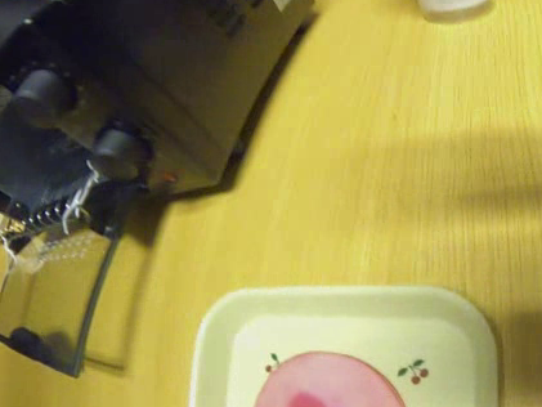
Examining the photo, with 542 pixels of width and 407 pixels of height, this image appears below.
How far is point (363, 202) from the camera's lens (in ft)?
0.74

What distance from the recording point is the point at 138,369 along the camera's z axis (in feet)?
0.88

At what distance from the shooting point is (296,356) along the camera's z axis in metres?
0.19

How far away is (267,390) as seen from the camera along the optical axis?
0.623 ft

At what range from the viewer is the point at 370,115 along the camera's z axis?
262 mm

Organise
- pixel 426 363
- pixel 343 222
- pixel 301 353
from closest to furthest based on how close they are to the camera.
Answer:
pixel 426 363 → pixel 301 353 → pixel 343 222

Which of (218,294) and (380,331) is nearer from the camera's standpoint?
(380,331)

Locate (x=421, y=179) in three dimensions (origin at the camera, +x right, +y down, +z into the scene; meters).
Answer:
(0.078, -0.015, 0.211)

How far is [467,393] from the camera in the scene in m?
0.14

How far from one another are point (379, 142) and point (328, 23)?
0.696ft

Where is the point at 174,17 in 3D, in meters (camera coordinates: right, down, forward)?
(-0.073, -0.127, 0.230)

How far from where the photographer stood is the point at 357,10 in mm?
373

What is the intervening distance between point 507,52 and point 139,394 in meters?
0.36

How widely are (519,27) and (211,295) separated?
291 mm

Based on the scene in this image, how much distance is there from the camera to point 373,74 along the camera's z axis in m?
0.29

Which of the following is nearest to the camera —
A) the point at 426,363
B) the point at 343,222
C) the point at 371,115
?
the point at 426,363

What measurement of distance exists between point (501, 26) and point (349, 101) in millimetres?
128

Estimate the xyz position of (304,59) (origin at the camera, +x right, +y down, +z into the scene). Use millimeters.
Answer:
(17, -143, 355)

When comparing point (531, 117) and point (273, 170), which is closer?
point (531, 117)

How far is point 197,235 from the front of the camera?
29.6 cm

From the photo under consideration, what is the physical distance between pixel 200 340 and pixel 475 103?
216 millimetres

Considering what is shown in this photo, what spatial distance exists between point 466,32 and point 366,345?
25.6 centimetres

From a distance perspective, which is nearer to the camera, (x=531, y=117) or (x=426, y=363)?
(x=426, y=363)
